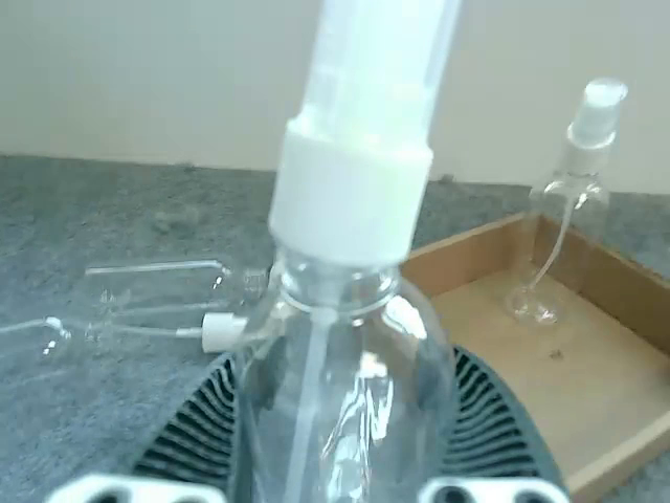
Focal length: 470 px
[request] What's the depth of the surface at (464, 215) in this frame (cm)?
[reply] 41.3 cm
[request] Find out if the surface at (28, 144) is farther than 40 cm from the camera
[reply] yes
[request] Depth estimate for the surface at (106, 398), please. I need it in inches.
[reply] 10.4 in
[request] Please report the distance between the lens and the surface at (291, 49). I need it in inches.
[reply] 16.6 in
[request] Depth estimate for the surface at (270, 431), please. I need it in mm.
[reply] 91 mm
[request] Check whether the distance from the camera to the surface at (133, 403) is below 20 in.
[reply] yes
